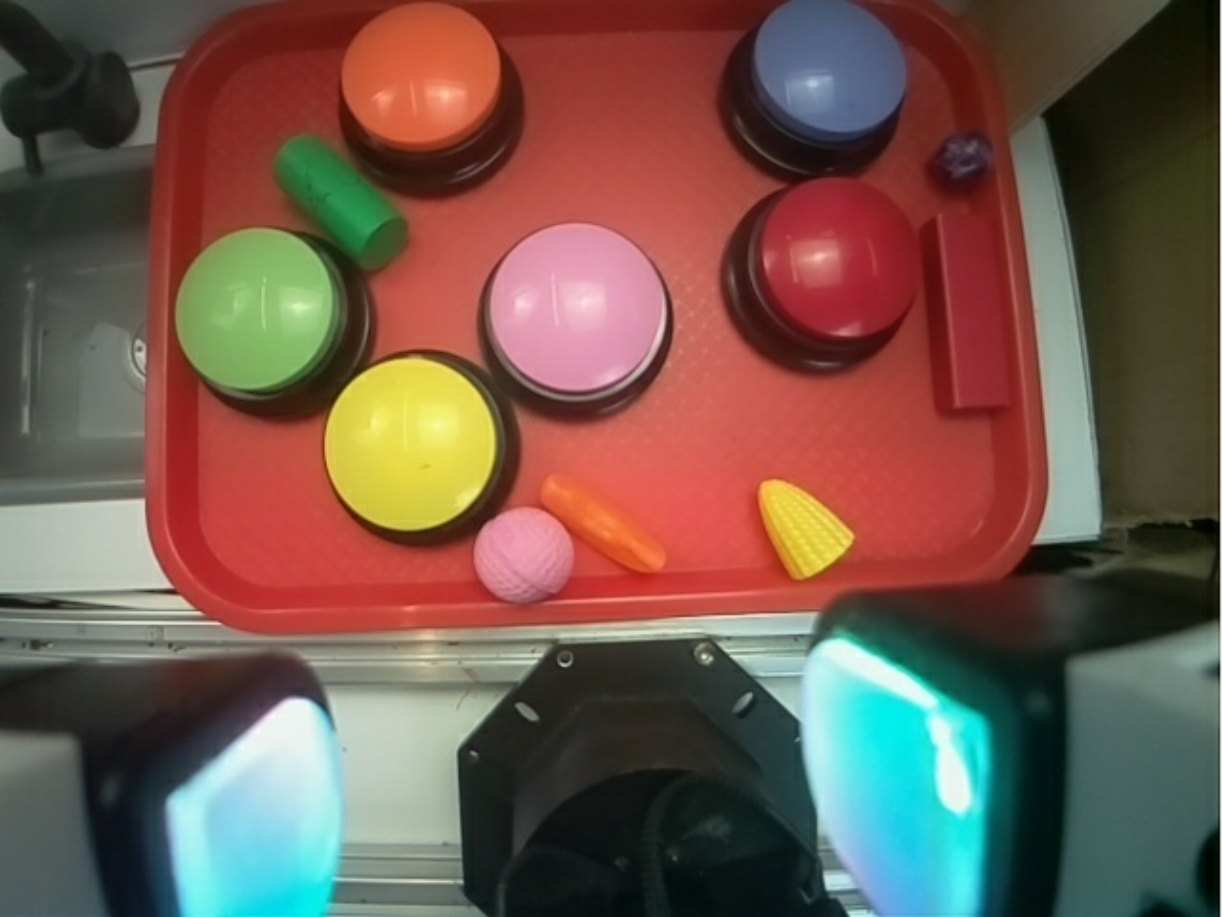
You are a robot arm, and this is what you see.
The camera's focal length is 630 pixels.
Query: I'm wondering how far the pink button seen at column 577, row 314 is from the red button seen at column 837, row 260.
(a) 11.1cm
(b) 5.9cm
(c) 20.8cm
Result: (a) 11.1cm
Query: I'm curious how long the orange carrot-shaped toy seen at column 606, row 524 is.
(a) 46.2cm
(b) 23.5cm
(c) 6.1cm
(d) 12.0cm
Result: (c) 6.1cm
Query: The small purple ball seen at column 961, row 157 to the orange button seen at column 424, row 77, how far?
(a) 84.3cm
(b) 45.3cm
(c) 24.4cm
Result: (c) 24.4cm
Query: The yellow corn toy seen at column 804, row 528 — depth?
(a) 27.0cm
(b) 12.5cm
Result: (a) 27.0cm
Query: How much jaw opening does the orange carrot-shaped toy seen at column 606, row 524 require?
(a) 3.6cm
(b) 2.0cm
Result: (b) 2.0cm
